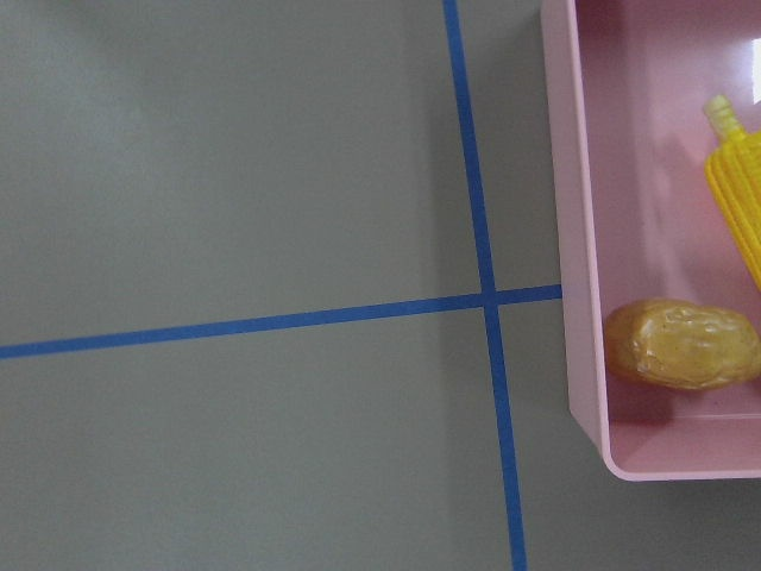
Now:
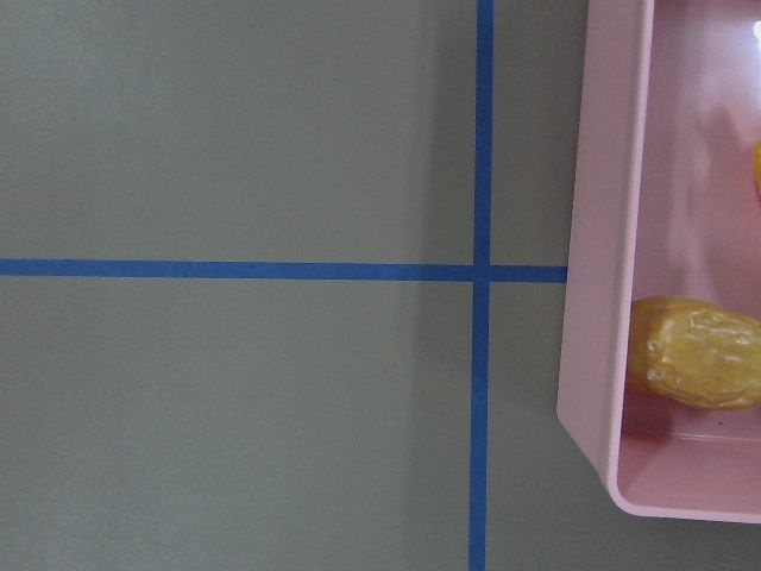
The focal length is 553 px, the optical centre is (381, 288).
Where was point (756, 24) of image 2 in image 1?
[692, 62]
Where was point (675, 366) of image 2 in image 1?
[658, 357]
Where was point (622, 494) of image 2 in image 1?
[618, 465]
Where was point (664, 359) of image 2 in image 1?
[647, 352]
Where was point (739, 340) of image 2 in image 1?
[708, 329]
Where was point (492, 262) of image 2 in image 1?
[497, 288]
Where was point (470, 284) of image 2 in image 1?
[481, 309]
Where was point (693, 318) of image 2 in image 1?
[667, 315]
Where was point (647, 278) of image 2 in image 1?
[631, 286]
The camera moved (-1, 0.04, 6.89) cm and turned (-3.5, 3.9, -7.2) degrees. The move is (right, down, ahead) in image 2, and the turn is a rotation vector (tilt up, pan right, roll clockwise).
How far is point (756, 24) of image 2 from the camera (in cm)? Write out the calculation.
Same point in image 1: (692, 62)
Lens distortion: small
Without the rotation = (692, 62) rotated by (3.5, -3.9, 7.2) degrees = (678, 69)
Shift in x = 678 - 756 = -78 px
Pixels from centre = 678 - 381 = 297 px
Depth = (focal length * move right - pixels from centre * move ahead) / shift = (553 * (-1) - 297 * 6.89) / (-78) = (-553 - 2046.33) / (-78) = -2599.33 / (-78) = 33.3 cm
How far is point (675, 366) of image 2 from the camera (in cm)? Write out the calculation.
Same point in image 1: (658, 357)
Lens distortion: small
Without the rotation = (658, 357) rotated by (3.5, -3.9, 7.2) degrees = (602, 352)
Shift in x = 602 - 675 = -73 px
Pixels from centre = 602 - 381 = 221 px
Depth = (focal length * move right - pixels from centre * move ahead) / shift = (553 * (-1) - 221 * 6.89) / (-73) = (-553 - 1522.69) / (-73) = -2075.69 / (-73) = 28.4 cm
